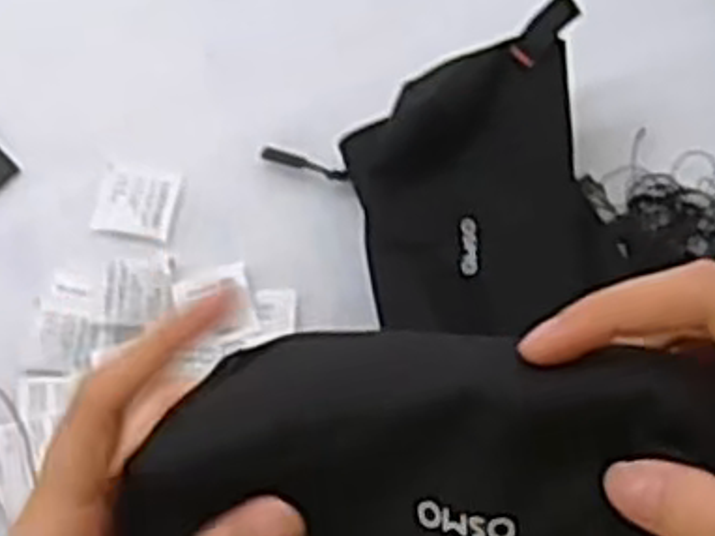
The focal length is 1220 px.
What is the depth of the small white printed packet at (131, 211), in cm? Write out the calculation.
Endpoints: (96, 196), (178, 212)
Real size ≈ 4.3 cm
Size in the image = √((178 − 96)² + (212 − 196)²) = 84 px
Depth = focal length × real size / size in the image = 1220 × 4.3 / 84 = 62.5 cm
